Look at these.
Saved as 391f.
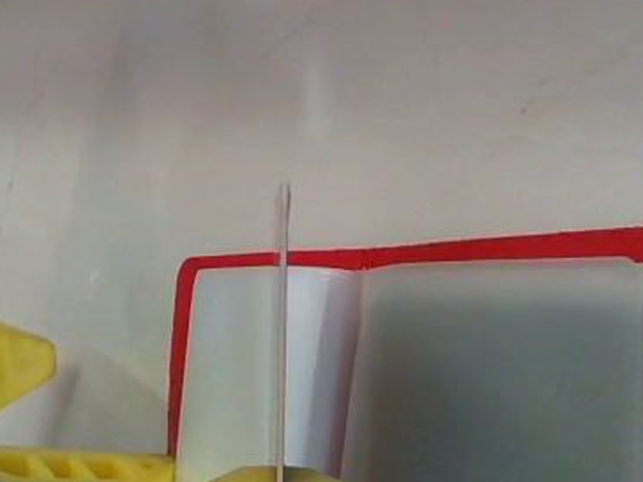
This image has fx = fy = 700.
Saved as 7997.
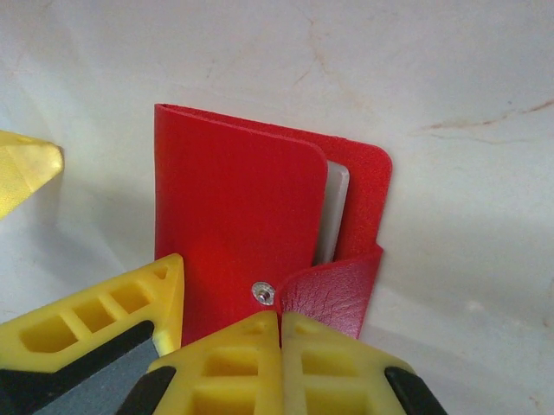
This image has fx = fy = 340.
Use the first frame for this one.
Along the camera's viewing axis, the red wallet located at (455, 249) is 13.7 cm out.
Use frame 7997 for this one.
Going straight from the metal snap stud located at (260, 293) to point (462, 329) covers 6.2 cm.
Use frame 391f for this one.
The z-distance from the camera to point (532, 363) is 11.7 cm.
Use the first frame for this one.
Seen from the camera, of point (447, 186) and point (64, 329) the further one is point (64, 329).
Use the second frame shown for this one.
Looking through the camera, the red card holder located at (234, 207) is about 10.9 cm away.
